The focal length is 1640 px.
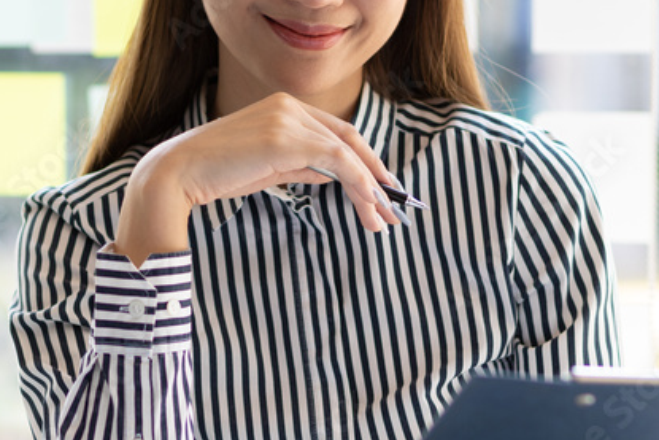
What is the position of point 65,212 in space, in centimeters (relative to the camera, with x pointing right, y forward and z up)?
(-30, 182, 1)

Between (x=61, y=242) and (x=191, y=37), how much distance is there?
0.32 meters

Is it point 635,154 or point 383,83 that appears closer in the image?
point 383,83

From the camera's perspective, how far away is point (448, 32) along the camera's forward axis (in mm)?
1961

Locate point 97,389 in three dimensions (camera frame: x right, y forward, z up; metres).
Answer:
(-0.23, 1.61, -0.17)

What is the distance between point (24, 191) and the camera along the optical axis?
11.5 ft

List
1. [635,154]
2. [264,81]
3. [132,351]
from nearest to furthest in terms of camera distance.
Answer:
[132,351] < [264,81] < [635,154]

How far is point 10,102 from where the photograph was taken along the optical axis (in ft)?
11.4

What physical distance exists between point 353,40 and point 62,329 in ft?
1.48

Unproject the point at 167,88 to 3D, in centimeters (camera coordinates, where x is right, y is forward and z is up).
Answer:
(-20, 197, 16)

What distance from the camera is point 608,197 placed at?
3341 millimetres

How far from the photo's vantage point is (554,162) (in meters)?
1.83

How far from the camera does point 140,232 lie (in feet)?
5.25

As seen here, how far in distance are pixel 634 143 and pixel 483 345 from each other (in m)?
1.63

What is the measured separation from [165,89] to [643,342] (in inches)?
63.7

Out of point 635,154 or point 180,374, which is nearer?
point 180,374

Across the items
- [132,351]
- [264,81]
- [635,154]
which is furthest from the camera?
[635,154]

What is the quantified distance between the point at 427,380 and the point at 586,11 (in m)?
1.72

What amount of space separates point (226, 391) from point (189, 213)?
0.65ft

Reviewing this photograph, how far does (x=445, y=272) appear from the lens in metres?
1.80

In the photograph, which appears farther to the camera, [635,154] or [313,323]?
[635,154]

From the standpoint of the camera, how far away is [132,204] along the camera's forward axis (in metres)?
1.61

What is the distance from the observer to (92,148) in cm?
196
